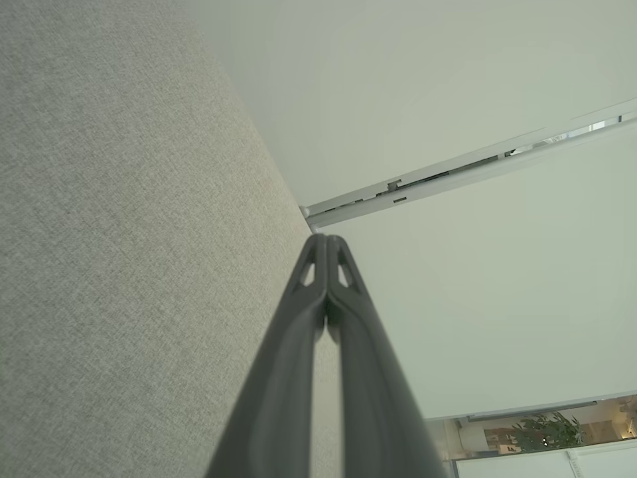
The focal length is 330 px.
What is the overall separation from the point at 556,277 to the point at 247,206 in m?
0.94

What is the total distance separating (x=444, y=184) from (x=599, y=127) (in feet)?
1.10

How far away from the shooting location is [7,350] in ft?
0.42

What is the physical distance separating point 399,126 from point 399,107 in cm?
4.2

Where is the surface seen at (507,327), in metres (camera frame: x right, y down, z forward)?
(0.594, 0.278, 1.021)

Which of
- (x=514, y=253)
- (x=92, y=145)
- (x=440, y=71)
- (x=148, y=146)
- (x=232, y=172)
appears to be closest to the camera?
(x=92, y=145)

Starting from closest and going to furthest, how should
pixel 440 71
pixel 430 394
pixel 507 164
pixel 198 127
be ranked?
pixel 198 127
pixel 440 71
pixel 507 164
pixel 430 394

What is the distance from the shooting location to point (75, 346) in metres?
0.15

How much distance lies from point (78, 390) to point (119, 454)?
41mm

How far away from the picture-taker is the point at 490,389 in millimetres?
1186

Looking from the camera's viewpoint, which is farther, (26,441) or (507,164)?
(507,164)

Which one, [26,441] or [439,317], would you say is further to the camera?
[439,317]

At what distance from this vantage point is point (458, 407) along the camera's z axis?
1.27 meters

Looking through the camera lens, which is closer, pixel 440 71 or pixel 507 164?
pixel 440 71

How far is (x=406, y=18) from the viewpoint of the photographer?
0.63 m

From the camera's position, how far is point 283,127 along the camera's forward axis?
778 millimetres

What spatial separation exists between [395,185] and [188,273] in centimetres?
68.8

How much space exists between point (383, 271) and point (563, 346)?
1.922ft

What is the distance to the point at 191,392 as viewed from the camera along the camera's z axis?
206 mm

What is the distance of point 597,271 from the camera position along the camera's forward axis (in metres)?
0.87

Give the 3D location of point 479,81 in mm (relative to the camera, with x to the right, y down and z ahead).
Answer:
(339, -333, 670)

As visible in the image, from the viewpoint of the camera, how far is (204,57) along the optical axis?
1.091 feet

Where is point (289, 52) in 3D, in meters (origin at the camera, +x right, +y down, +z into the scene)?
(-0.062, -0.404, 0.686)
